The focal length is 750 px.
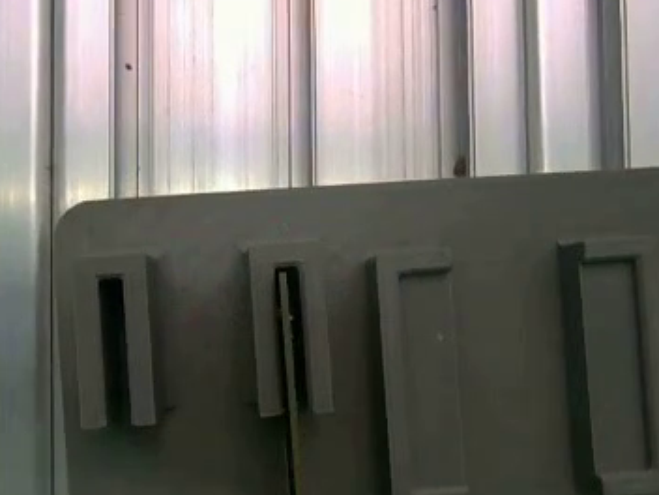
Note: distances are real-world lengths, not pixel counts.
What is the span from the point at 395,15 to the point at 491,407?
0.324 ft

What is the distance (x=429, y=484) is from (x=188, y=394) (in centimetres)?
5.8

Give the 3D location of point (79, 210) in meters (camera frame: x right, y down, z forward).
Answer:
(-0.058, -0.009, 0.169)

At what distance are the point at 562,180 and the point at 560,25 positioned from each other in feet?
0.137

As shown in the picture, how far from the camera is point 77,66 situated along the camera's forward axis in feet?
0.587

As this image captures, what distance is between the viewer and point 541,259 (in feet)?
0.596

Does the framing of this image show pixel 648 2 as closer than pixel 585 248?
No

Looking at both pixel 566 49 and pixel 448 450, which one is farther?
pixel 566 49

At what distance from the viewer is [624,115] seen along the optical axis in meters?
0.196

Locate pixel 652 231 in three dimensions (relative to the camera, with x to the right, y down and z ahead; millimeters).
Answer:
(78, -4, 187)

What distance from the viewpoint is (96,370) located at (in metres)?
0.150

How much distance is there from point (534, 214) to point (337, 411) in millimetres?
66

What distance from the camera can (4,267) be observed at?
0.173 m

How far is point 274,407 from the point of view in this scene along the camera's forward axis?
0.517 feet

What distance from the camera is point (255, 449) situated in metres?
0.169

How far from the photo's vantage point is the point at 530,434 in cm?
17.8

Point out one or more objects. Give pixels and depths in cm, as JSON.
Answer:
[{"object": "ram", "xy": [292, 381], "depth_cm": 15.5}]
